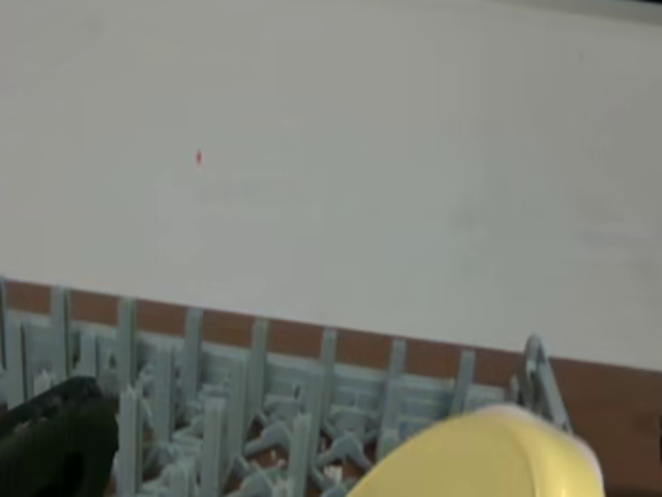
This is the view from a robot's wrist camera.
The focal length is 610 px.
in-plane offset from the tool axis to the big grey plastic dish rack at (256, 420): left: 4 inches; down: 12 inches
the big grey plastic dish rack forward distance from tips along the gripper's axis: 11 inches
